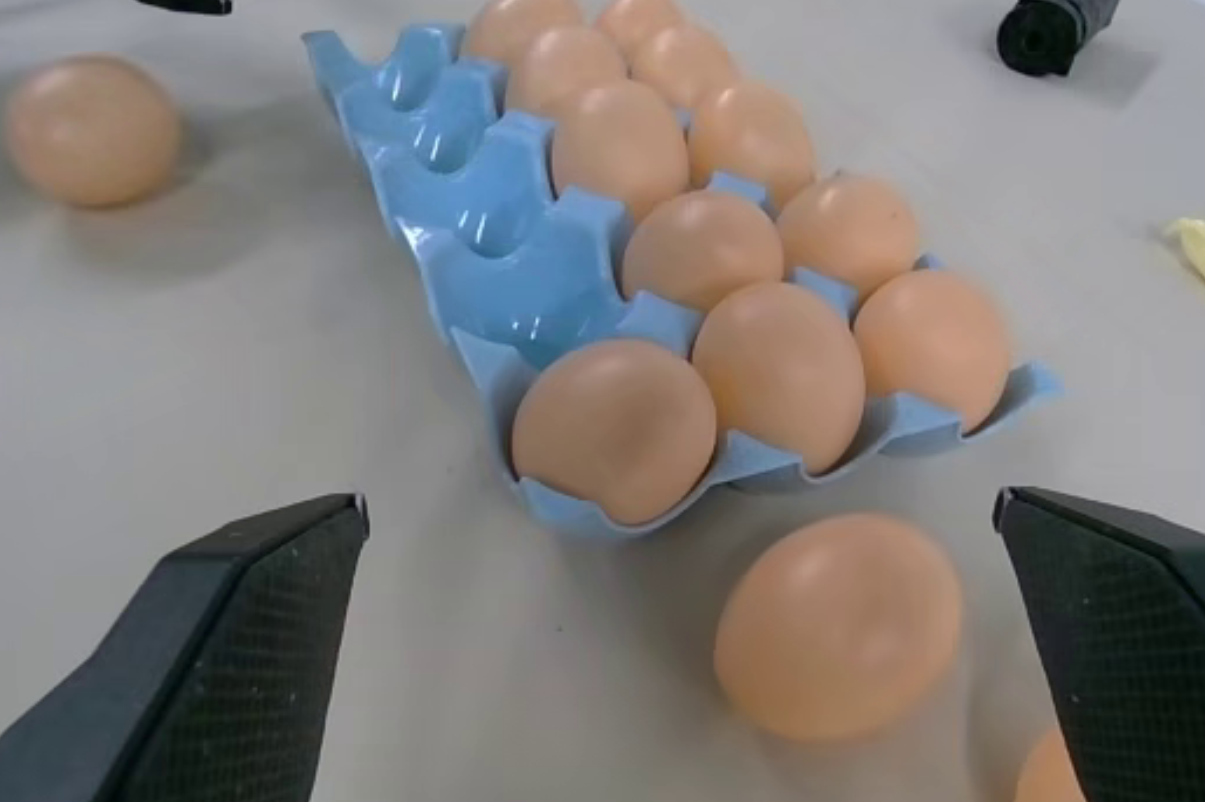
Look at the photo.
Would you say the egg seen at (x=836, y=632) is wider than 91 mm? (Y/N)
N

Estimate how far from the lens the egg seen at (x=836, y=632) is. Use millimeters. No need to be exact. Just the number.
160

